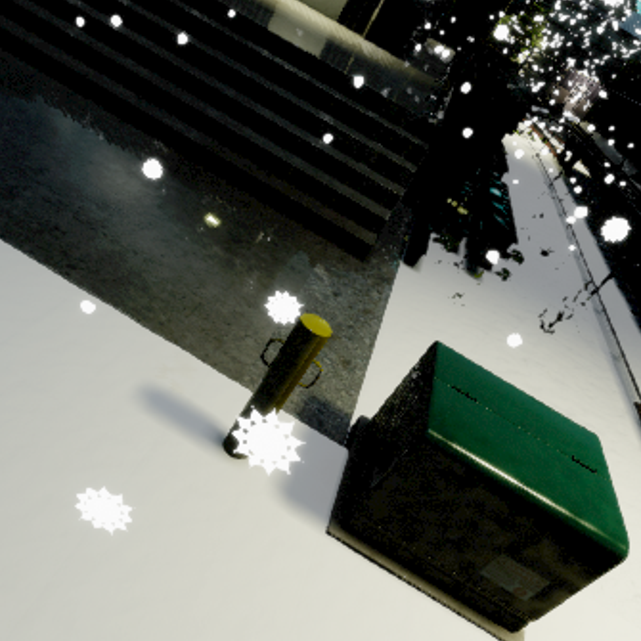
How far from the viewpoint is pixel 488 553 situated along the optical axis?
12.9ft

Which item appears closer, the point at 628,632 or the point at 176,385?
the point at 176,385

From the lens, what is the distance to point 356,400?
19.0ft

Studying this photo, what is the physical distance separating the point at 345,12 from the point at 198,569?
606 inches

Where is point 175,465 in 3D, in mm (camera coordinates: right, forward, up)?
(-954, 3814, -954)

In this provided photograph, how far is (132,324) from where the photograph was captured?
4770 millimetres

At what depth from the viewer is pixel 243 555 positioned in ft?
11.5

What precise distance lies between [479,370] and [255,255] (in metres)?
3.24

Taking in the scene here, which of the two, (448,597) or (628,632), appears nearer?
(448,597)

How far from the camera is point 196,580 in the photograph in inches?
126

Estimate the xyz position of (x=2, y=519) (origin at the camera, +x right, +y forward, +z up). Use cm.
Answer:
(-165, 287, -104)

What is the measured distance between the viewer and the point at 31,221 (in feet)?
17.5

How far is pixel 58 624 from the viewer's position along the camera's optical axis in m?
2.61

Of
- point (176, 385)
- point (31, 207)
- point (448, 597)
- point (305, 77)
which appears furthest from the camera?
point (305, 77)

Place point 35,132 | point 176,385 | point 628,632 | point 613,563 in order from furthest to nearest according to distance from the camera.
point 35,132 > point 628,632 > point 176,385 > point 613,563

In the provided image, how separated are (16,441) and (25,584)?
93cm

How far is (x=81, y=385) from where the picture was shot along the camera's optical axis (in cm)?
394

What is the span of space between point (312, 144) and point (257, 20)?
2742mm

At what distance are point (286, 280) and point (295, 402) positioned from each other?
2.12 m

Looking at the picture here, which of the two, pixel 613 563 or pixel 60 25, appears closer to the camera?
pixel 613 563

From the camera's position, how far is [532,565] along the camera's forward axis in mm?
3907

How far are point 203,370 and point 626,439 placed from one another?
612cm

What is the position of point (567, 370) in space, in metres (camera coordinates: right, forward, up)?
(3.40, 9.45, -0.78)
